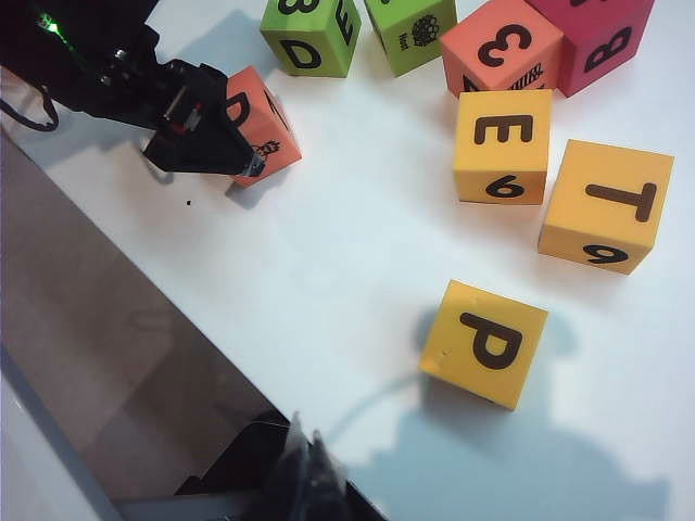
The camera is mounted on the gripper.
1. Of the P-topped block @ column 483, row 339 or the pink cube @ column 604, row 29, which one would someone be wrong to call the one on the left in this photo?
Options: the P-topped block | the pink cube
the pink cube
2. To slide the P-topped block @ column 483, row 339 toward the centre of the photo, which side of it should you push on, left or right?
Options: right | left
right
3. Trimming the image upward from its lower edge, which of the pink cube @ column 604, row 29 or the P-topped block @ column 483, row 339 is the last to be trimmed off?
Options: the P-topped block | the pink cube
the pink cube
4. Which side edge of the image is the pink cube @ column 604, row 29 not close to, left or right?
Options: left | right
left
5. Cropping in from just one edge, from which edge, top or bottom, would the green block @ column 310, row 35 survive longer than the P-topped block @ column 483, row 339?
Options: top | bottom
bottom
